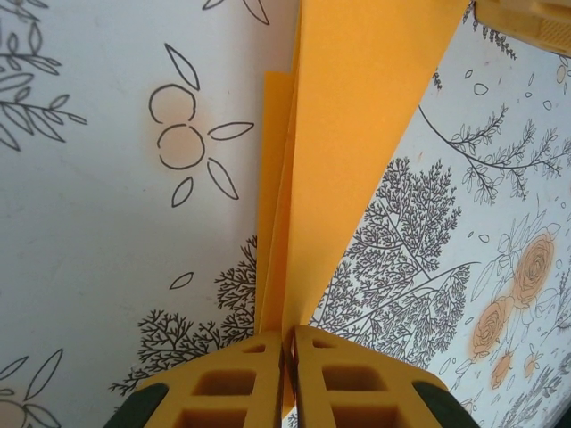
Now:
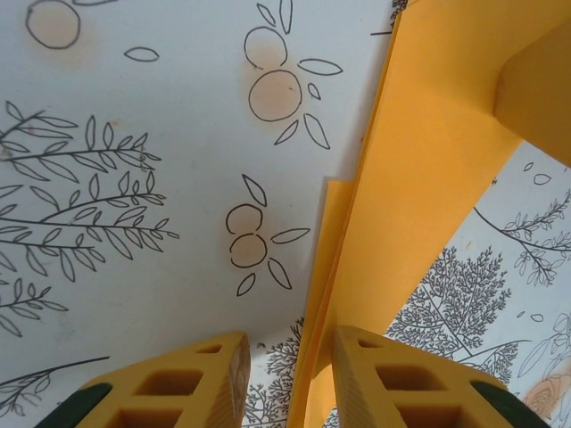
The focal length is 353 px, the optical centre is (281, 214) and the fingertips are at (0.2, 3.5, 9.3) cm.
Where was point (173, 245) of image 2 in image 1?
[79, 134]
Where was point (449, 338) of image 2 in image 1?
[408, 260]
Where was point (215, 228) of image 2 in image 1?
[135, 114]
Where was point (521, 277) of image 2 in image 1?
[468, 195]
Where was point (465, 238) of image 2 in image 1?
[416, 148]
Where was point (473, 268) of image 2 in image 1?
[426, 183]
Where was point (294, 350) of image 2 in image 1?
[248, 277]
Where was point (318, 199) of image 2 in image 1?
[257, 89]
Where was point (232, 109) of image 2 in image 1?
out of view
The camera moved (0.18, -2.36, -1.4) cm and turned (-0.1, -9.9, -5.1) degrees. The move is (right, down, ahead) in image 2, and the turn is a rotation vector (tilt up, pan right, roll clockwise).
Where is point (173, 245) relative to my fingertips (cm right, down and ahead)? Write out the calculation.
Match in image 1: (79, 134)
Lens distortion: small
Without the rotation = (79, 134) rotated by (0.1, 9.9, 5.1) degrees = (160, 126)
Shift in y = 126 - 245 = -119 px
Pixels from centre = 126 - 214 = -88 px
Depth = (focal length × move down - pixels from centre × move ahead) / shift = (353 × (-2.36) - (-88) × (-1.4)) / (-119) = (-833.08 - 123.2) / (-119) = -956.28 / (-119) = 8.0 cm
Right of the camera = (x - centre x) × depth / focal length = (173 - 281) × 8.0 / 353 = -2.4 cm
Down from the camera = (y - centre y) × depth / focal length = (245 - 214) × 8.0 / 353 = 0.7 cm
Offset = (right, down, depth) - fingertips = (-2.4, 0.7, 8.0) - (0.2, 3.5, 9.3) = (-2.6, -2.8, -1.3) cm
Would the fingertips close on that exact spot? no
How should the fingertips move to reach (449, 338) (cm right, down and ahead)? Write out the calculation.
Match in image 1: (408, 260)
Lens distortion: small
Without the rotation = (408, 260) rotated by (0.1, 9.9, 5.1) degrees = (477, 278)
Shift in y = 278 - 338 = -60 px
Pixels from centre = 278 - 214 = 64 px
Depth = (focal length × move down - pixels from centre × move ahead) / shift = (353 × (-2.36) - 64 × (-1.4)) / (-60) = (-833.08 - (-89.6)) / (-60) = -743.48 / (-60) = 12.4 cm
Right of the camera = (x - centre x) × depth / focal length = (449 - 281) × 12.4 / 353 = 5.9 cm
Down from the camera = (y - centre y) × depth / focal length = (338 - 214) × 12.4 / 353 = 4.4 cm
Offset = (right, down, depth) - fingertips = (5.9, 4.4, 12.4) - (0.2, 3.5, 9.3) = (5.7, 0.9, 3.1) cm
Would the fingertips close on that exact spot? no
